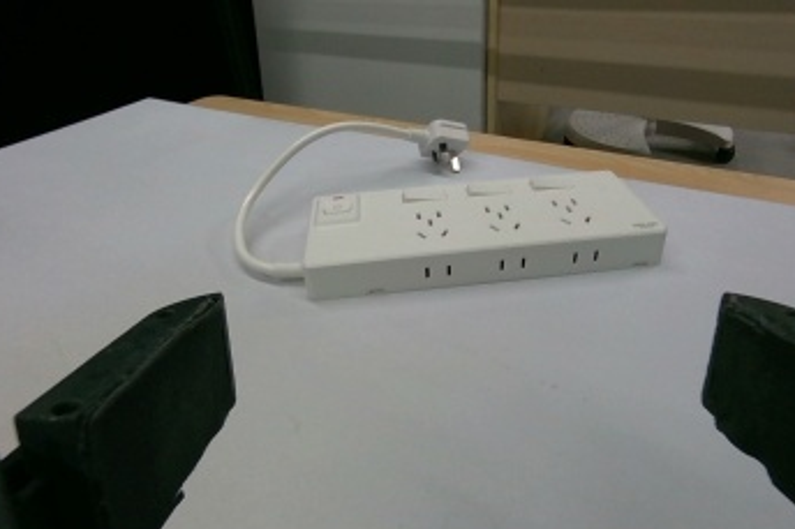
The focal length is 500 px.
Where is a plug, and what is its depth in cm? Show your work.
Position in the image: (444, 139)
Endpoints: (420, 135), (462, 149)
Size in pixels = √((462 − 420)² + (149 − 135)²) = 44 px
True size ≈ 3.8 cm
Depth = focal length × true size / size in pixels = 500 × 3.8 / 44 = 43.2 cm
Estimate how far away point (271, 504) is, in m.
0.19
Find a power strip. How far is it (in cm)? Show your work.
Position in the image: (481, 232)
Endpoints: (307, 249), (649, 215)
Size in pixels = √((649 − 307)² + (249 − 215)²) = 344 px
True size ≈ 20.8 cm
Depth = focal length × true size / size in pixels = 500 × 20.8 / 344 = 30.2 cm
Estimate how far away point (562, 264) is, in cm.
29.8
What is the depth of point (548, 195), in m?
0.33
